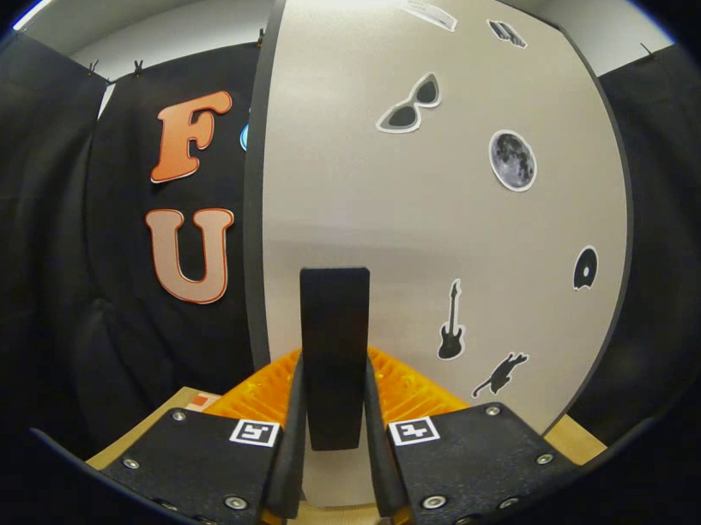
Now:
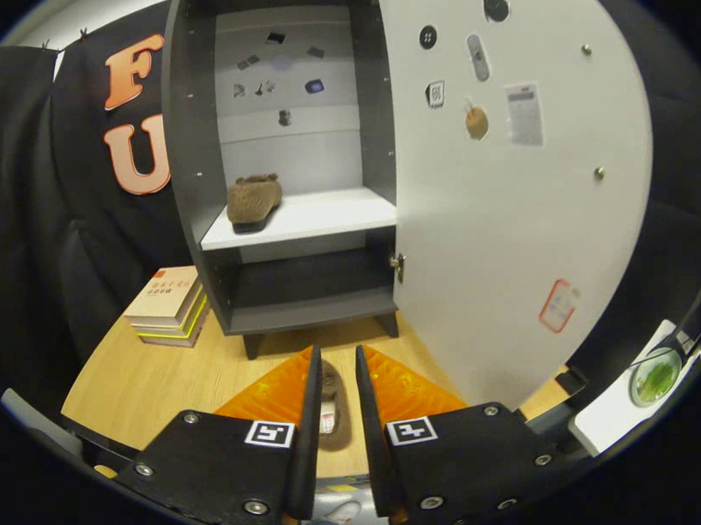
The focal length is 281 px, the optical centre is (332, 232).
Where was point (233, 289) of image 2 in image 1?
hidden
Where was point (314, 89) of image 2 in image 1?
hidden
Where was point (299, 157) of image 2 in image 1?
hidden
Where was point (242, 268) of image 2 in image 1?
hidden
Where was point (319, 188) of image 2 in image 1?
hidden
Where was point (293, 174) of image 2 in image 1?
hidden
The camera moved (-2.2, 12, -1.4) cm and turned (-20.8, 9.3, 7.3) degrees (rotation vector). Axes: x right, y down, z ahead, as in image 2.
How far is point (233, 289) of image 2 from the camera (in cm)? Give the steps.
In image 1: hidden, so can't triangulate
Depth ≈ 54.4 cm
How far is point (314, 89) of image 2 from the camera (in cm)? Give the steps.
In image 1: hidden, so can't triangulate
Depth ≈ 60.2 cm
